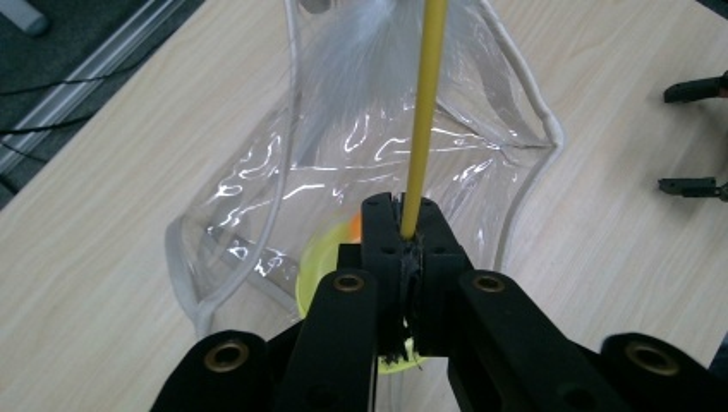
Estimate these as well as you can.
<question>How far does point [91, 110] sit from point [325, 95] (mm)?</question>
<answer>about 964 mm</answer>
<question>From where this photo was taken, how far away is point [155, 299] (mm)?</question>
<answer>about 332 mm</answer>
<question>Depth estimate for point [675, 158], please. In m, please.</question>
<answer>about 0.374 m</answer>
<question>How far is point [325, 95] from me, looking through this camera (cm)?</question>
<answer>about 36.6 cm</answer>
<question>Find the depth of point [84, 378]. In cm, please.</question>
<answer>about 31.8 cm</answer>
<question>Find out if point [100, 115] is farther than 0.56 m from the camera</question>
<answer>no</answer>
